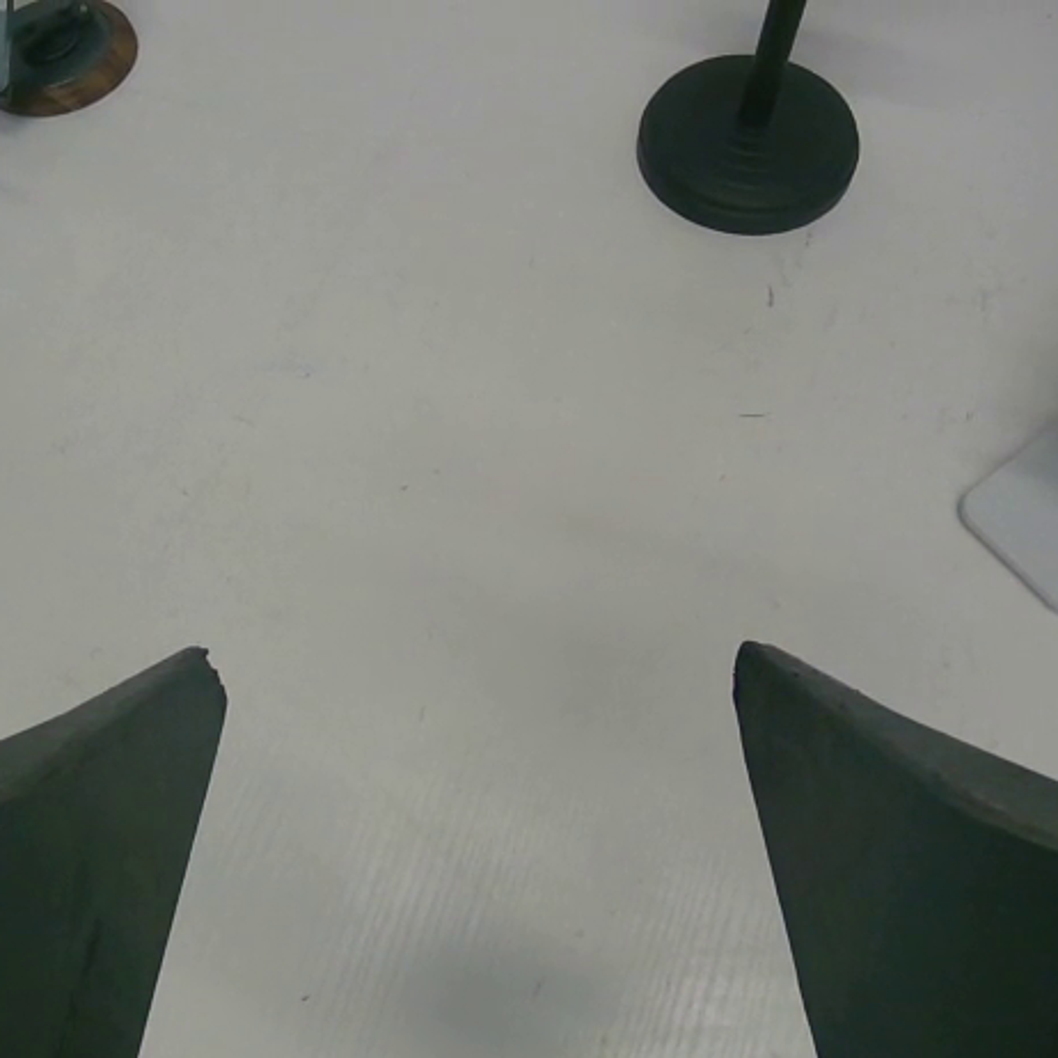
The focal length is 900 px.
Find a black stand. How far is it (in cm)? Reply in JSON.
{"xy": [749, 143], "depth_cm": 44.4}
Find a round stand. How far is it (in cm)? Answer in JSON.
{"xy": [74, 67], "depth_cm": 49.6}
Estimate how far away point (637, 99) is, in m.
0.48
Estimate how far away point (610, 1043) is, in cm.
30.8
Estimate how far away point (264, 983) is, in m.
0.32
